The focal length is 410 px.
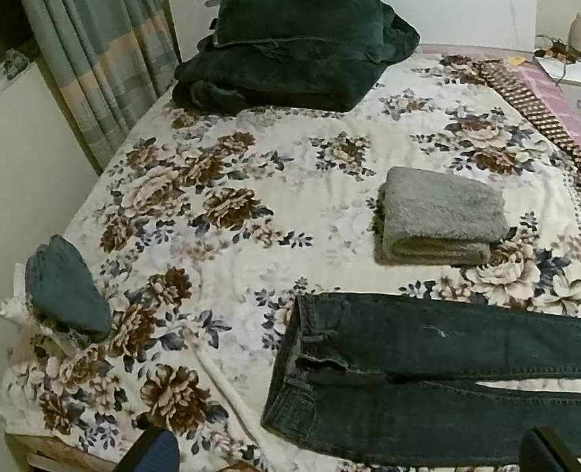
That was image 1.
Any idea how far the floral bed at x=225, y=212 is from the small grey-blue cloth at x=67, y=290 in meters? 0.47 meters
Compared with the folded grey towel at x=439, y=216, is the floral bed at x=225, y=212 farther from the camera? yes
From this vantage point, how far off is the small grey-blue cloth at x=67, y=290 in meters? 0.89 meters
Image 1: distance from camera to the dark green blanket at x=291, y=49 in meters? 1.46 meters
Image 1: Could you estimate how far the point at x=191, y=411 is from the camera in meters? 0.78 meters
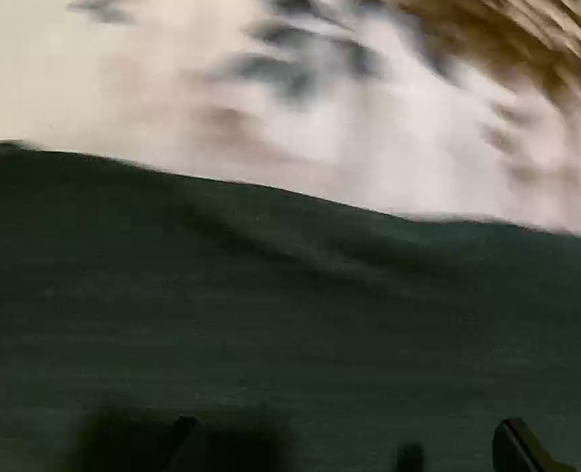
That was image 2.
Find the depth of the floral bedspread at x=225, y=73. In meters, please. 0.16 meters
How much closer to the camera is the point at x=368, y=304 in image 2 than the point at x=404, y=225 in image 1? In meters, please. 0.72 meters
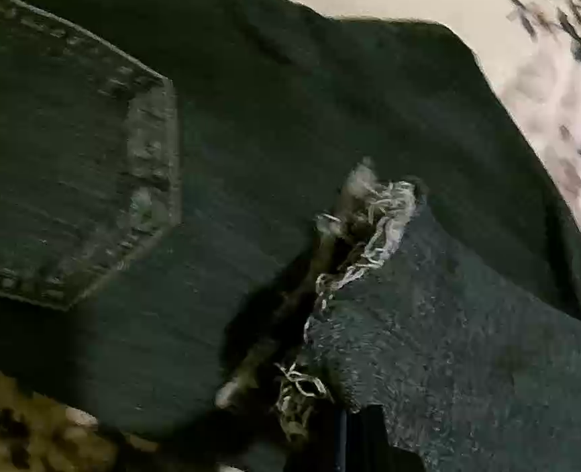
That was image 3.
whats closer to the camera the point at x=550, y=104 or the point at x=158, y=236 the point at x=158, y=236
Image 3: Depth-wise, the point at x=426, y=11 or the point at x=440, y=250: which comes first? the point at x=440, y=250
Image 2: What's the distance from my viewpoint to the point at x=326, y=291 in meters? 0.13 meters
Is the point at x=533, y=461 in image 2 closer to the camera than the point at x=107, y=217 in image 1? yes
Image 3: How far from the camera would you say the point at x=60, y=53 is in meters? 0.13 meters
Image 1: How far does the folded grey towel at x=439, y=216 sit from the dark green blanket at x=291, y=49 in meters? 0.96 meters
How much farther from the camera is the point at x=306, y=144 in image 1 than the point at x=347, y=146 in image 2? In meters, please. 1.14 meters
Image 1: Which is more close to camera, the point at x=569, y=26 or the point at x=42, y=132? the point at x=42, y=132
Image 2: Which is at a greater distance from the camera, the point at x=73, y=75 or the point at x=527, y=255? the point at x=73, y=75
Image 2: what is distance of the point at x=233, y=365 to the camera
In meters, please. 0.13 meters
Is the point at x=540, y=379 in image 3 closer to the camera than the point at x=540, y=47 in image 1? yes
